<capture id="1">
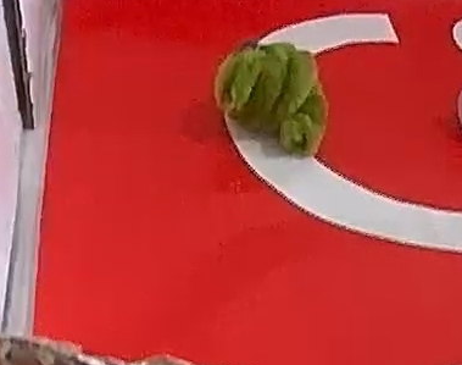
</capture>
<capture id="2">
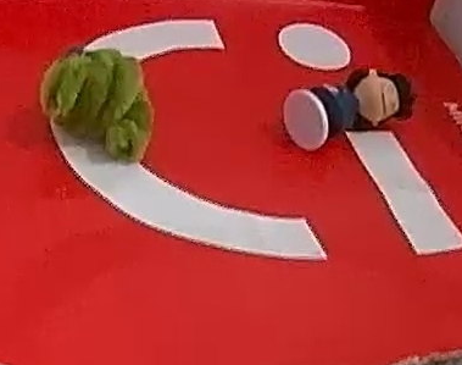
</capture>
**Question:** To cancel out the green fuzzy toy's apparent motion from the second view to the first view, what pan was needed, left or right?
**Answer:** Right

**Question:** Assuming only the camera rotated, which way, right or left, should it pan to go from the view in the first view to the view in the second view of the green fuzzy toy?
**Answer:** Right

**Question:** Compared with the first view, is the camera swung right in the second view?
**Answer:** Yes

